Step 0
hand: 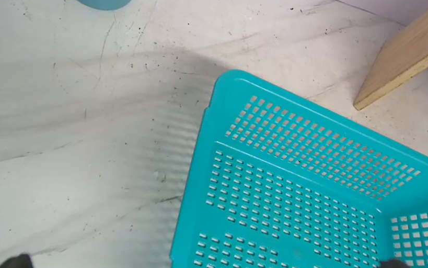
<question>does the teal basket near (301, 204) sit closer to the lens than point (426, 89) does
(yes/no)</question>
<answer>yes</answer>
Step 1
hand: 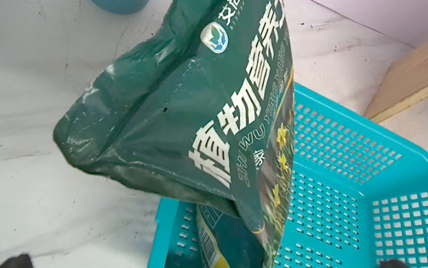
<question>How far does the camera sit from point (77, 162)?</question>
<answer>Roughly 154 millimetres.</answer>
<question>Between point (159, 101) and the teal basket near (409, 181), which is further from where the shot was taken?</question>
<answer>The more distant is the teal basket near (409, 181).</answer>
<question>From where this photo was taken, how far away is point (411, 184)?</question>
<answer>Somewhere near 480 millimetres.</answer>
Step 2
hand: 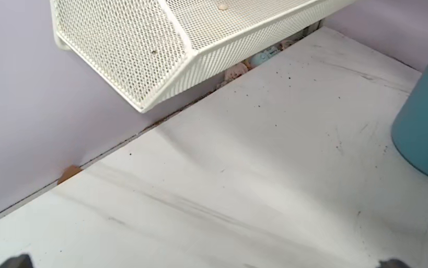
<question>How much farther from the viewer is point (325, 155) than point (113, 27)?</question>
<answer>By about 182 millimetres.</answer>
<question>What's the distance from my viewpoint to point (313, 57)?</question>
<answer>Somewhere near 531 millimetres.</answer>
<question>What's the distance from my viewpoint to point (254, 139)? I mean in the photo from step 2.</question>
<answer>That's 391 millimetres.</answer>
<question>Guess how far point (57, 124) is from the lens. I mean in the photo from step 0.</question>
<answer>The camera is 402 millimetres from point (57, 124).</answer>
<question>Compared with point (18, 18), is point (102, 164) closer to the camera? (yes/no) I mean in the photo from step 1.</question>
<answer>yes</answer>
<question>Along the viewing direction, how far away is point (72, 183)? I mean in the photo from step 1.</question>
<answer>I'd estimate 383 millimetres.</answer>
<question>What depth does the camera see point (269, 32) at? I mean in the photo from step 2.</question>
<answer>I'd estimate 241 millimetres.</answer>
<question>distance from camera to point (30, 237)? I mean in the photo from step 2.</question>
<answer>Close to 282 millimetres.</answer>
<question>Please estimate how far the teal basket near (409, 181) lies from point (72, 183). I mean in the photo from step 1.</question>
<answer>It's about 422 millimetres.</answer>
